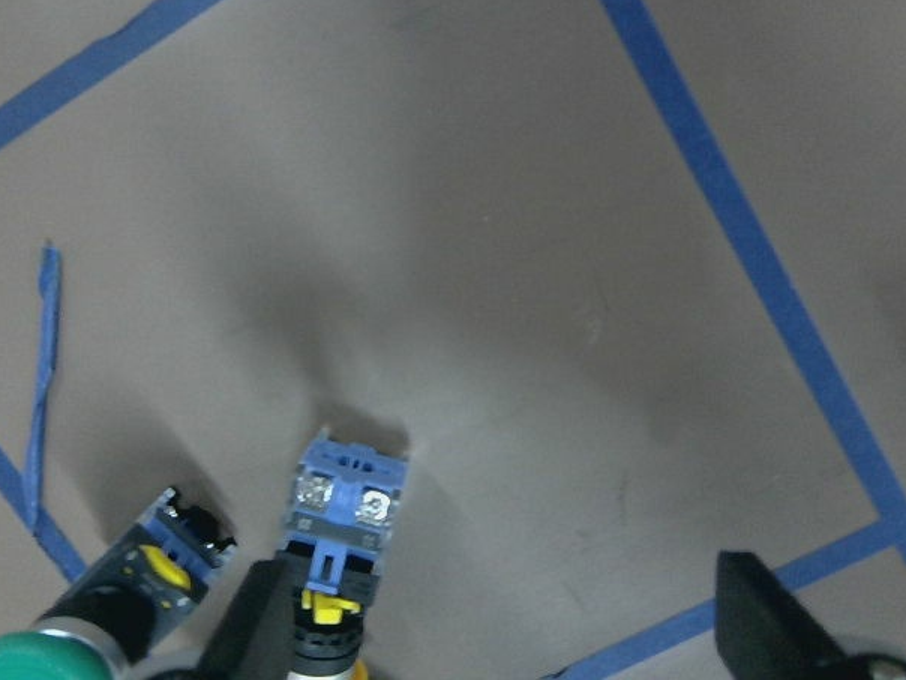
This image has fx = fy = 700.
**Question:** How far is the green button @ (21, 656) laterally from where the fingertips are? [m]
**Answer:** Left: 0.105 m.

